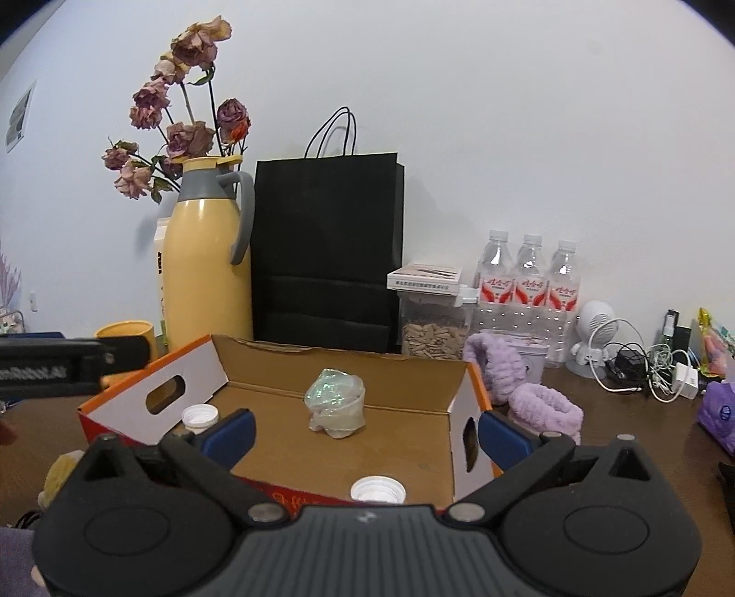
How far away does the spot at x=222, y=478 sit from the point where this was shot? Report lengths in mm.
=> About 66 millimetres.
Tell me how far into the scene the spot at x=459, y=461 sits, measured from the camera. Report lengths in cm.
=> The depth is 28.3 centimetres.
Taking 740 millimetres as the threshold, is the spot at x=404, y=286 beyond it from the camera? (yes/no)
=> no
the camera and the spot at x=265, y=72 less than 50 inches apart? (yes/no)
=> yes
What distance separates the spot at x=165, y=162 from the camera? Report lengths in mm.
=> About 437 millimetres.
